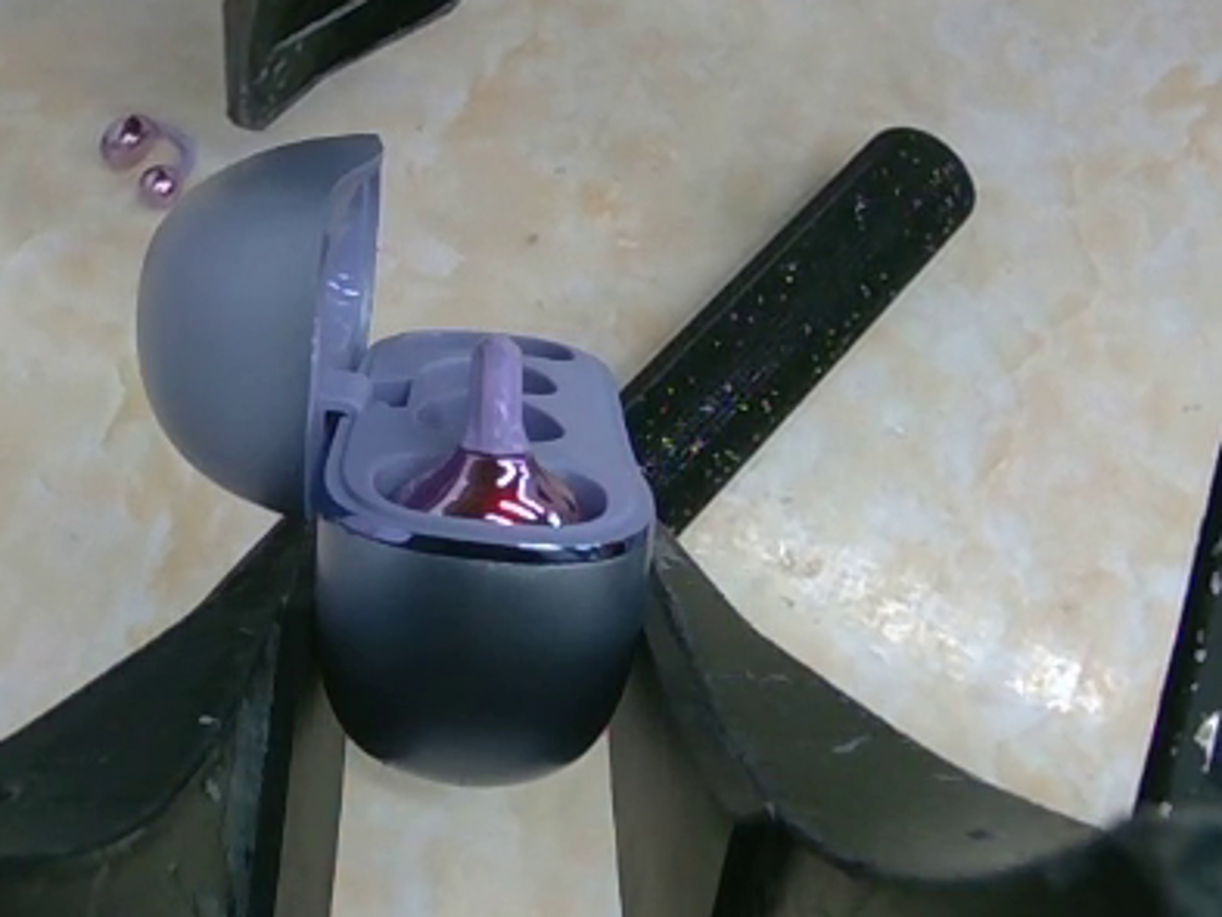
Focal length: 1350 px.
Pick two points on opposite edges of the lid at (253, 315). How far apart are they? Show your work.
True size ≈ 2.9 cm
Edges: (239, 492), (267, 151)
Size in pixels = sqrt((267 - 239)^2 + (492 - 151)^2) = 342 px
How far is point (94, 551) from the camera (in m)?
0.37
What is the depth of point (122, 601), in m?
0.37
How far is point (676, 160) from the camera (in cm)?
43.8
